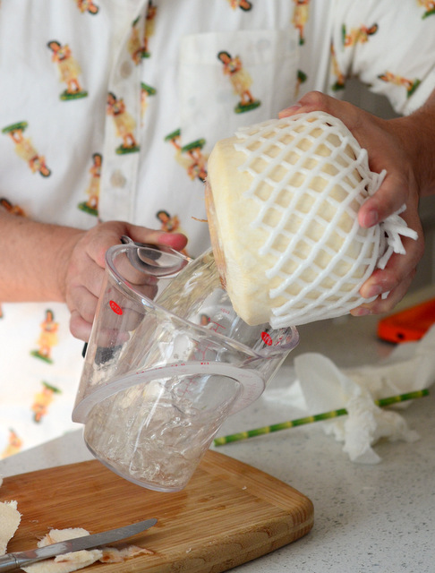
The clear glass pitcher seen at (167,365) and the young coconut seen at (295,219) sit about 11.4 cm from each other.
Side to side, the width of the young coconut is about 11.9 cm.
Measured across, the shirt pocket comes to 12.5 cm.
